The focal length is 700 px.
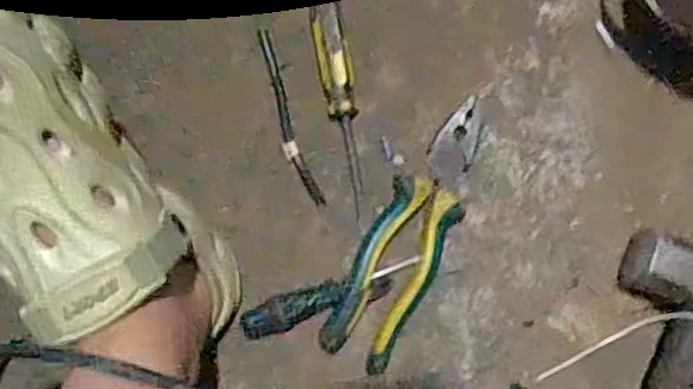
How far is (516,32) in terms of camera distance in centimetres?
49.1

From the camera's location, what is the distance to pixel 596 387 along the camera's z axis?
47.8cm

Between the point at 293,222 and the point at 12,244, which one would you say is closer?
the point at 12,244

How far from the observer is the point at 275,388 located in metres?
0.484

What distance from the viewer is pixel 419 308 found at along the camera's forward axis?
480 millimetres

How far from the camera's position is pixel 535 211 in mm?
485

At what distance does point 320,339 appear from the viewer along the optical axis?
0.475 m

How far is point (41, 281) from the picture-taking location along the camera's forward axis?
1.115 ft

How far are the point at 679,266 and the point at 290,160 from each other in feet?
0.856

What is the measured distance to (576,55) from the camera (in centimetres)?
49.0

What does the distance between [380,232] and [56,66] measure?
0.223 metres

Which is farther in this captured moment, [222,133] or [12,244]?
[222,133]

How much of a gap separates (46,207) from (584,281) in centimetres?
34.4

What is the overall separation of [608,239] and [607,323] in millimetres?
58

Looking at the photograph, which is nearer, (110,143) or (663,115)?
(110,143)

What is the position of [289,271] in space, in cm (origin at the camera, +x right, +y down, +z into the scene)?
(-3.9, 5.3, 48.0)

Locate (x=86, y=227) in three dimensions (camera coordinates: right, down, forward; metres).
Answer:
(-0.126, 0.016, 0.340)

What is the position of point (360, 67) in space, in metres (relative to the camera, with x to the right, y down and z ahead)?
(0.010, -0.088, 0.485)

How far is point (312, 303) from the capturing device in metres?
0.471

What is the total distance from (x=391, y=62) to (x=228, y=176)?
138 millimetres

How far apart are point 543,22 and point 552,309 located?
0.657 ft
